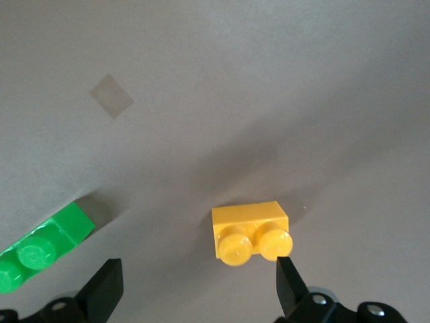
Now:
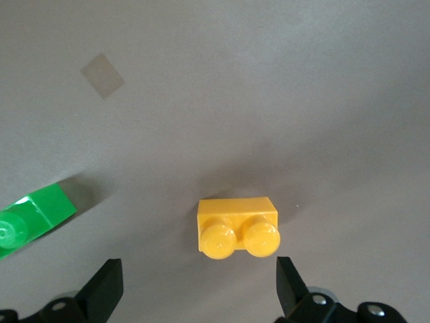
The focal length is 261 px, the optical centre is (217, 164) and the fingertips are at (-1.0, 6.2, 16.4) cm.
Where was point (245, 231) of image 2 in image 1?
[259, 237]
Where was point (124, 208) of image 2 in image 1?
[140, 220]
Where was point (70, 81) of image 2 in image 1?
[80, 103]
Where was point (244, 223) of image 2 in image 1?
[258, 230]
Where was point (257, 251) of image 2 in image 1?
[272, 256]
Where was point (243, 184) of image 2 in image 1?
[252, 190]
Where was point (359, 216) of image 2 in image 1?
[363, 211]
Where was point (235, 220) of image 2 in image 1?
[249, 227]
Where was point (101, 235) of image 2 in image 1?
[120, 248]
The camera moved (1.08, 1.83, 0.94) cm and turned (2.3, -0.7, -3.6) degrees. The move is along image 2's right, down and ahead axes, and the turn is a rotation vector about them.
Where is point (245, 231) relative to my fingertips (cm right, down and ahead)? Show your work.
In image 1: (259, 237)
Lens distortion: small
Without the rotation = (259, 237) rotated by (-2.3, 0.7, 3.6) degrees = (258, 251)
Disparity in y = 251 - 231 = 20 px
Pixels from centre = 251 - 164 = 87 px
Depth = (focal length × move down - pixels from centre × move ahead) / disparity = (261 × 1.83 - 87 × 0.94) / 20 = (477.63 - 81.78) / 20 = 395.85 / 20 = 19.8 cm
Right of the camera = (x - centre x) × depth / focal length = (245 - 217) × 19.8 / 261 = 2.1 cm
Down from the camera = (y - centre y) × depth / focal length = (231 - 164) × 19.8 / 261 = 5.1 cm
Offset = (right, down, depth) - fingertips = (2.1, 5.1, 19.8) - (-1.0, 6.2, 16.4) = (3.1, -1.1, 3.4) cm
Would the fingertips close on that exact spot? no
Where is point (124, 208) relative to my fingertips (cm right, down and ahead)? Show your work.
In image 1: (140, 220)
Lens distortion: small
Without the rotation = (140, 220) rotated by (-2.3, 0.7, 3.6) degrees = (139, 226)
Disparity in y = 226 - 208 = 18 px
Pixels from centre = 226 - 164 = 62 px
Depth = (focal length × move down - pixels from centre × move ahead) / disparity = (261 × 1.83 - 62 × 0.94) / 18 = (477.63 - 58.28) / 18 = 419.35 / 18 = 23.3 cm
Right of the camera = (x - centre x) × depth / focal length = (124 - 217) × 23.3 / 261 = -8.3 cm
Down from the camera = (y - centre y) × depth / focal length = (208 - 164) × 23.3 / 261 = 3.9 cm
Offset = (right, down, depth) - fingertips = (-8.3, 3.9, 23.3) - (-1.0, 6.2, 16.4) = (-7.3, -2.3, 6.9) cm
Would the fingertips close on that exact spot? no
